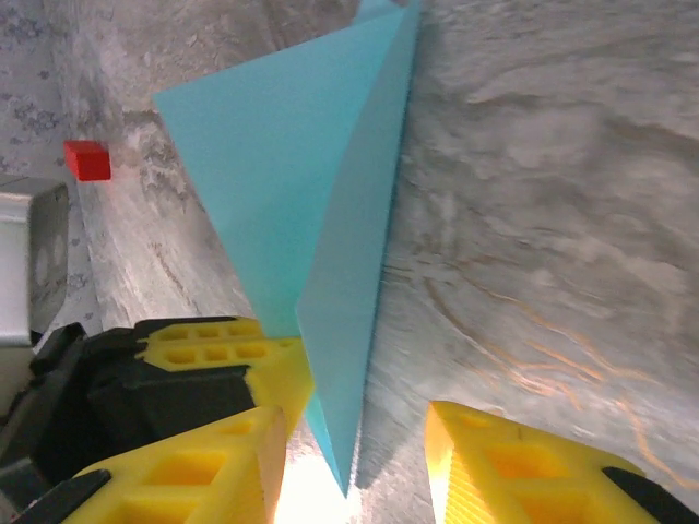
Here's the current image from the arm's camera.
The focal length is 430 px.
left or right from the fingertips to the paper @ (x=285, y=137) ... Left
jaw tips to the paper @ (x=285, y=137) forward along the tool axis ... 74 millimeters
gripper-frame up/down to the paper @ (x=285, y=137) ... Up: 50 millimeters
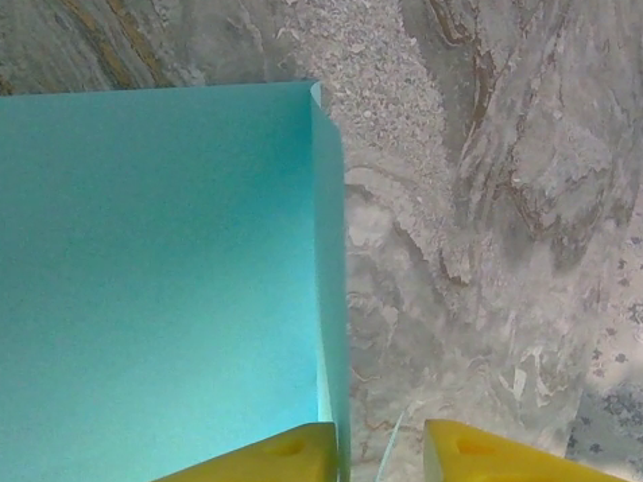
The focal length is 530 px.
left or right from the fingertips to the paper @ (x=139, y=245) ... Left
jaw tips to the paper @ (x=139, y=245) forward along the tool axis ... 35 millimeters
gripper-frame up/down to the paper @ (x=139, y=245) ... Up: 23 millimeters
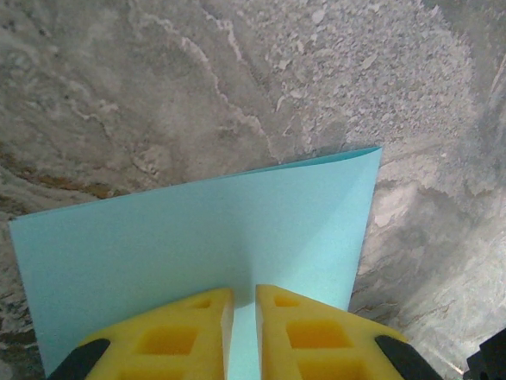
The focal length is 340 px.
left or right from the fingertips to the paper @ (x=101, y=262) ... Left
gripper-frame up/down to the paper ... Up: 28 millimeters
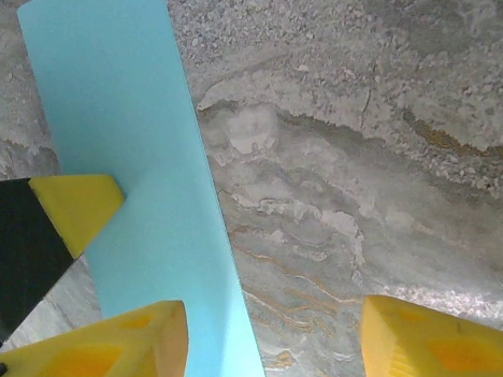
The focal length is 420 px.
left or right from the fingertips to the paper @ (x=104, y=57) ... Left
gripper-frame up/down to the paper ... Up: 32 millimeters
